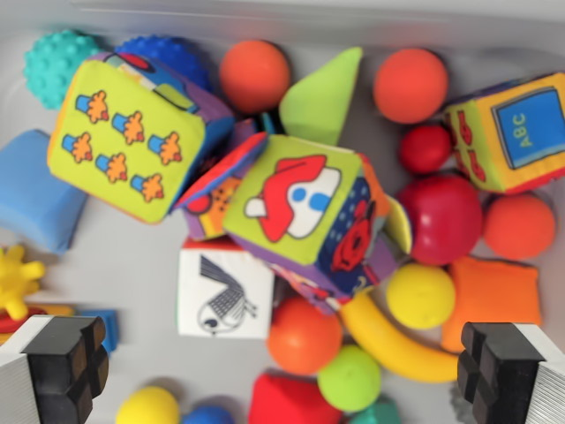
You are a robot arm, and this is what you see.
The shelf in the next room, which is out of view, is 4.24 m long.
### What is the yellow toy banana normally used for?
It is normally used for pretend play, such as playing kitchen or shop.

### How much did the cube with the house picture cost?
I can't tell its price from the photo.

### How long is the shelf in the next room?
The shelf in the next room is 4.24 m long.

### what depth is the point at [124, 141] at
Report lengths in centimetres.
26.2 centimetres

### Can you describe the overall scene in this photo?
A collection of colorful toys lies on a pale surface, including soft picture cubes, balls, fabric blocks and toy fruit. Many of them are bunched together in the middle and on the right. Two dark gripper fingers reach in from the lower left and lower right.

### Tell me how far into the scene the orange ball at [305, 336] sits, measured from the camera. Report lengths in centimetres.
38.8 centimetres

